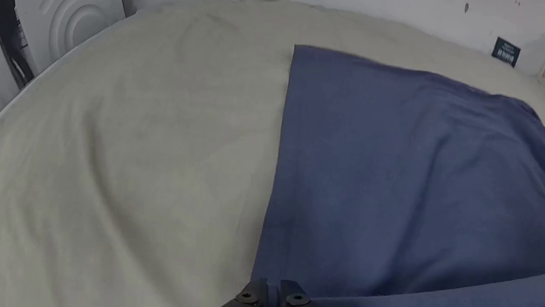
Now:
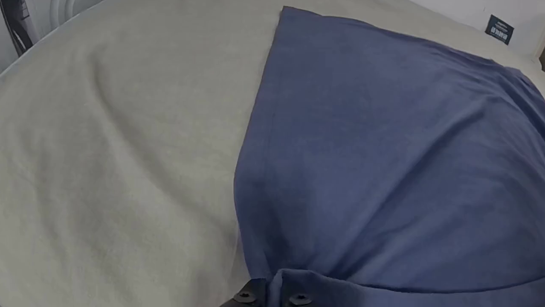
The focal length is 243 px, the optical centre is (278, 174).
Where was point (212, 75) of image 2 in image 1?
[212, 163]
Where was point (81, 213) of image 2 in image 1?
out of view
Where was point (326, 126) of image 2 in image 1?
[328, 233]
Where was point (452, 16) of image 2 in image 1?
[458, 39]
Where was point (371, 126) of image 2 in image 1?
[373, 227]
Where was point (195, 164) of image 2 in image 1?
[201, 281]
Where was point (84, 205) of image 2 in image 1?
out of view
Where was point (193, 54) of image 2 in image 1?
[193, 128]
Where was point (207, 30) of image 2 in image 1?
[206, 91]
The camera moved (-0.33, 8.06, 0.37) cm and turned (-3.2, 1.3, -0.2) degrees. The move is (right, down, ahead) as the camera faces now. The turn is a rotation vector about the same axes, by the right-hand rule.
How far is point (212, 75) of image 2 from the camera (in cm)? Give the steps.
In image 1: (212, 163)
Lens distortion: too large to triangulate
Depth ~ 24.1 cm
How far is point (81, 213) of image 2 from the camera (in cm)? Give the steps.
In image 1: out of view, so can't triangulate
Depth ~ 13.9 cm
